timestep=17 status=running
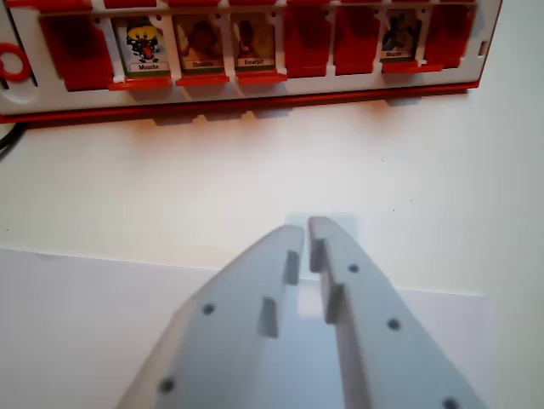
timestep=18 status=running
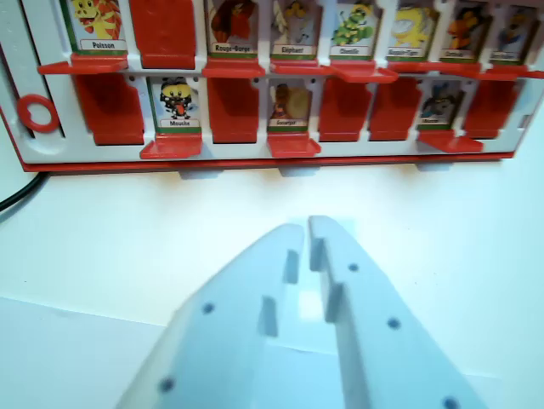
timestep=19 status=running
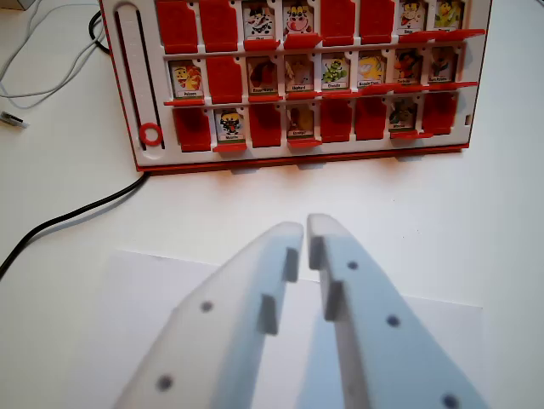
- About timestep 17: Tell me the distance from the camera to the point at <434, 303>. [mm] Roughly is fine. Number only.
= 176
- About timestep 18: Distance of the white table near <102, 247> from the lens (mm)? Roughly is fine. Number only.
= 169
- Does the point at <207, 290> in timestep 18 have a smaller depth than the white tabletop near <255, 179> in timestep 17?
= Yes
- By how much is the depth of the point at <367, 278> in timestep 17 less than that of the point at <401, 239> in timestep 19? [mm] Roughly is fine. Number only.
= 175
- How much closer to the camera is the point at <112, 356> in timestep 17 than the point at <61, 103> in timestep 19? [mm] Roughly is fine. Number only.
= 162
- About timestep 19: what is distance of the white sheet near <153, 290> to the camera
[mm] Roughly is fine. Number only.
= 230
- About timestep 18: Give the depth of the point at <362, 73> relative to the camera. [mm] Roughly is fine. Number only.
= 144
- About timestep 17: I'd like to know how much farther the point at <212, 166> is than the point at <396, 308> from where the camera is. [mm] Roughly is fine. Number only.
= 119
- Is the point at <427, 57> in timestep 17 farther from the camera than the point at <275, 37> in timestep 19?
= No
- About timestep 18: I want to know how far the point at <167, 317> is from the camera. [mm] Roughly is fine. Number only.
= 164
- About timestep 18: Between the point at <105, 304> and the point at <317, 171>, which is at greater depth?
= point at <317, 171>
